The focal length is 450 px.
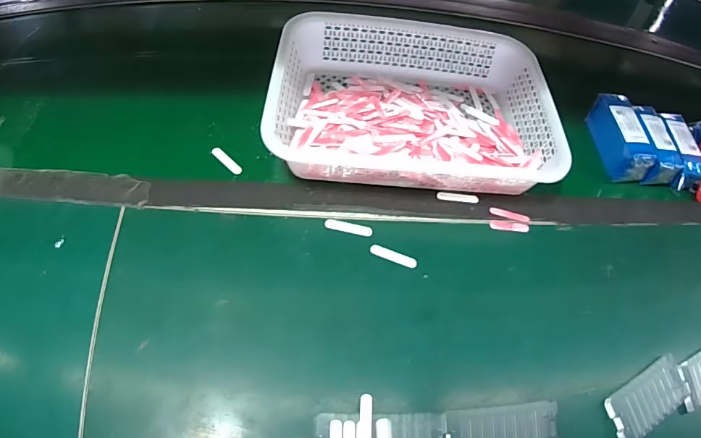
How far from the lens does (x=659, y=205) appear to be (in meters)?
0.57

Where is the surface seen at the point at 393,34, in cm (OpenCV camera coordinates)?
(6.3, -26.6, 60.8)

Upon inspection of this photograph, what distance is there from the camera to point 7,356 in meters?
0.37

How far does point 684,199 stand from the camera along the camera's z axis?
1.911 ft

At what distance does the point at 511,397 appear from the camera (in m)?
0.41

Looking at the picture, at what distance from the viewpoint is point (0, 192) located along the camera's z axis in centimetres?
46.7

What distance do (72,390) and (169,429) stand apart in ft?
0.37

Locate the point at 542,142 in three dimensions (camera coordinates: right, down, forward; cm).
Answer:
(24.5, -9.5, 52.8)

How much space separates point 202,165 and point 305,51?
0.736 feet

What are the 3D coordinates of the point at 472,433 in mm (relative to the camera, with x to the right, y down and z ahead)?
(116, 208, 382)

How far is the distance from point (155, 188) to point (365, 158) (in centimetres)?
25.2

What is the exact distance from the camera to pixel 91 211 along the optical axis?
0.47 metres

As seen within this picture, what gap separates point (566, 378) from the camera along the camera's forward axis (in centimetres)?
42.8

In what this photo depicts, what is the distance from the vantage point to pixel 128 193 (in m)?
0.49

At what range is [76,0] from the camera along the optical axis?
711 mm
